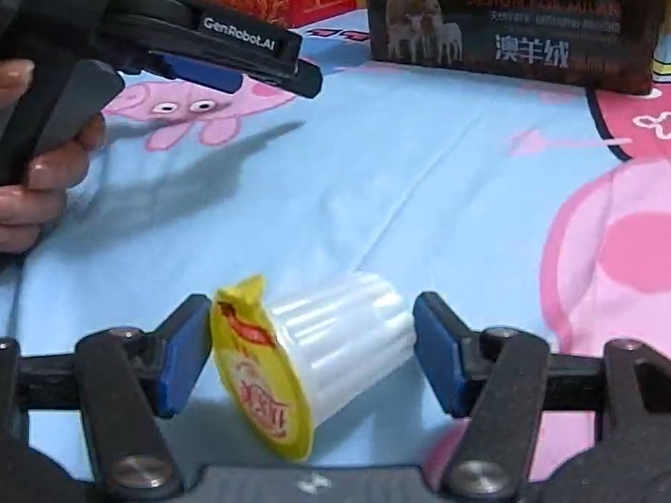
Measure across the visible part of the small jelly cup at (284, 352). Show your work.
Physical size ≈ 4.4 cm
Edge pixels: (235, 402), (365, 274)
Size in the image = √((365 - 235)² + (402 - 274)²) = 182 px
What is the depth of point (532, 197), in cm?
22.0
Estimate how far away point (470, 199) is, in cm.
22.6
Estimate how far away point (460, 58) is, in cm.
36.8
